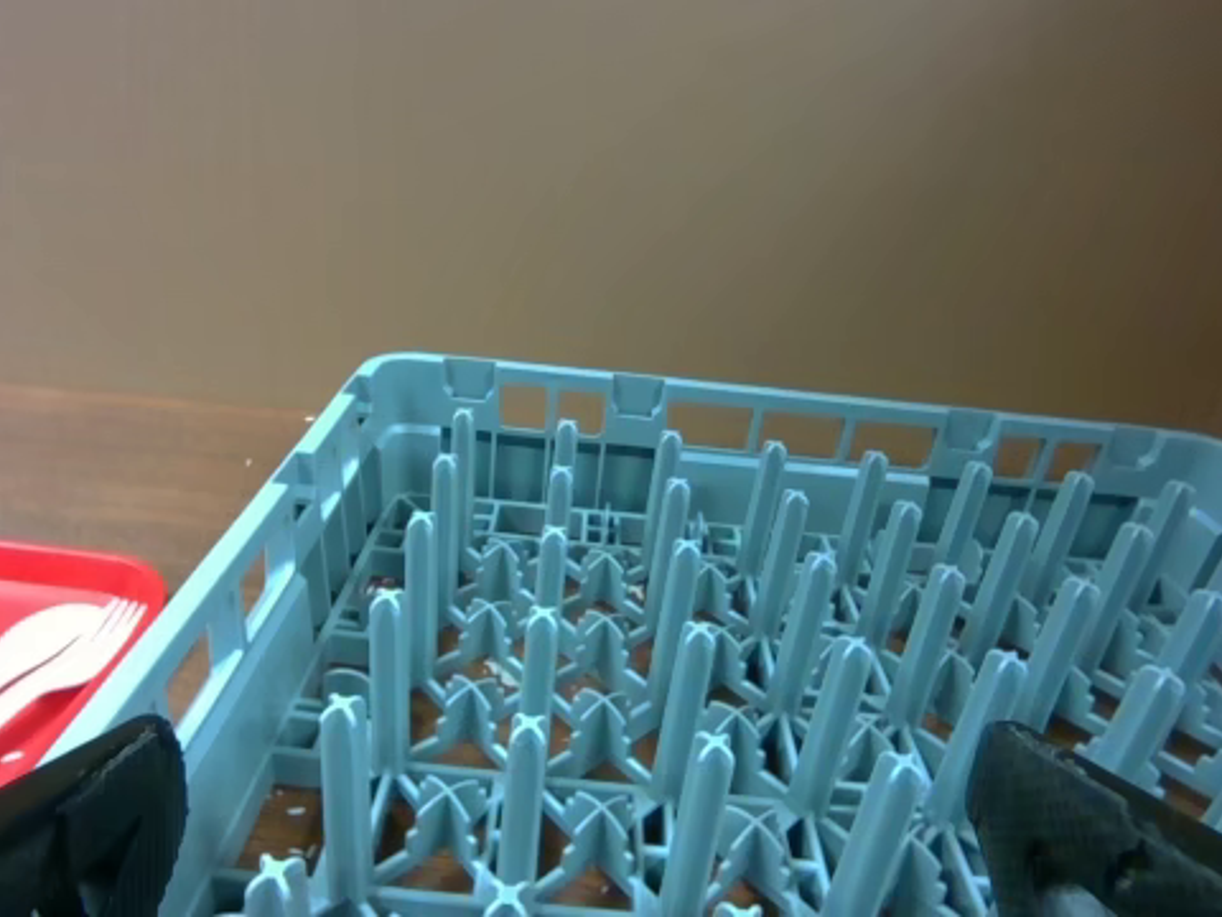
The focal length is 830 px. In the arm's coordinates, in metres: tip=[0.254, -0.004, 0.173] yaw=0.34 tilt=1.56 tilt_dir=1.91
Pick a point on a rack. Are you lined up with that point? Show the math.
Rack: at (790, 640)
Where the gripper would land if lowered straight down: below the picture
Offset right in the picture ≈ 0.107 m
Offset up in the picture ≈ 0.223 m
Picture right, in the arm's axes = (cos(yaw), sin(yaw)) = (cos(0.34), sin(0.34)) = (0.943, 0.333)
Picture up, in the arm's axes = (-sin(yaw), cos(yaw)) = (-0.333, 0.943)
Move = offset right × picture right + offset up × picture up = 0.107 × (0.943, 0.333) + 0.223 × (-0.333, 0.943) = (0.027, 0.246) m
Target = tip + move = (0.254, -0.004) + (0.027, 0.246) = (0.281, 0.242) m
Length of the move = √(0.027² + 0.246²) = 0.247 m
Lined up (within 0.02 m)? 0.247 ≥ 0.02, so no
